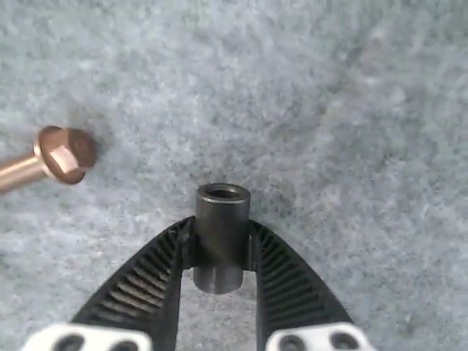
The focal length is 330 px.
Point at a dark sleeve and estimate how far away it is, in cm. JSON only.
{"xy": [221, 208], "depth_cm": 10.6}
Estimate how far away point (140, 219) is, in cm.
12.6
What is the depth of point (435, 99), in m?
0.11
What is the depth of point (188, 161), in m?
0.12
